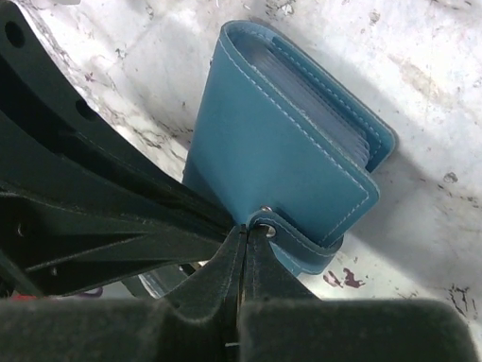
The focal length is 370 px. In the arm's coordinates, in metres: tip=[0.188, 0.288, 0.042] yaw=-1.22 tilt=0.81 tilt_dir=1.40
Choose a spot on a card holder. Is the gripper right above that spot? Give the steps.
Card holder: pixel (286, 150)
Where the gripper would land: (297, 206)
Error right in the image ~ 0.014 m (measured in the arm's xy plane; from this camera angle, the point appears left of the landing spot)
Error up in the image ~ 0.039 m
Image right, in the arm's axes = (cos(yaw), sin(yaw)) = (cos(-1.22), sin(-1.22)) = (0.344, -0.939)
Image up, in the arm's axes = (-sin(yaw), cos(yaw)) = (0.939, 0.344)
Move = error right * image right + error up * image up = 0.014 * (0.344, -0.939) + 0.039 * (0.939, 0.344) = (0.041, 0.000) m
Target = tip + move = (0.188, 0.288) + (0.041, 0.000) = (0.229, 0.288) m
Length of the move = sqrt(0.041**2 + 0.000**2) = 0.041 m
Lined up (within 0.02 m)? 0.041 >= 0.02, so no
